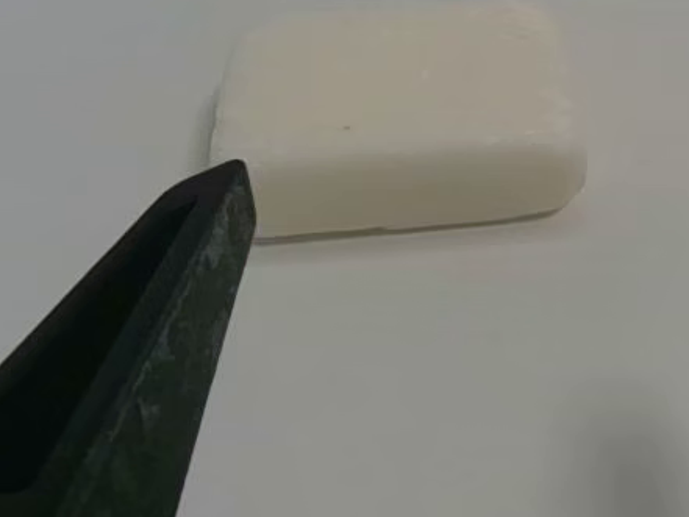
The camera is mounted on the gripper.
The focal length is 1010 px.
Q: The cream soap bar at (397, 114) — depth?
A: 23.0 cm
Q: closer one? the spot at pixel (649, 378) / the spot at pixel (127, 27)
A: the spot at pixel (649, 378)
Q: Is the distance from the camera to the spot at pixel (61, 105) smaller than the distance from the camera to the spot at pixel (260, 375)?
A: no
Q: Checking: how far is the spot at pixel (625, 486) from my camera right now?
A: 18.7 cm
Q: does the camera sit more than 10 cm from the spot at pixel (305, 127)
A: yes
